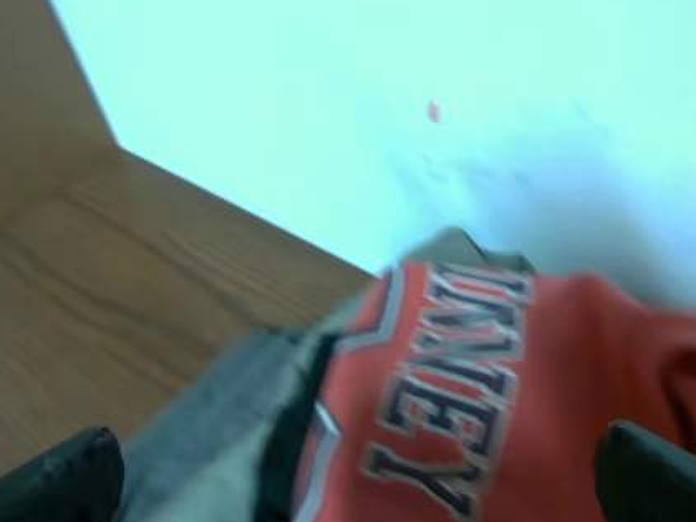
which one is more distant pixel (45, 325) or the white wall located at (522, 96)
Pixel (45, 325).

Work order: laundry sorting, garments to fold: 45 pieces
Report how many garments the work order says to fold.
The work order says to fold 45 pieces.

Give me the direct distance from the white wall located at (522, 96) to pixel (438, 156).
2.5 inches.

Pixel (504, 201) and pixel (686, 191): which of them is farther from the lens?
Pixel (504, 201).

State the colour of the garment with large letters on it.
The garment with large letters is red.

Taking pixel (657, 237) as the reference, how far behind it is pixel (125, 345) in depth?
6.6 inches.

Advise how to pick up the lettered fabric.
Pinch a fold and lift gently.

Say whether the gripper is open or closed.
It is open.

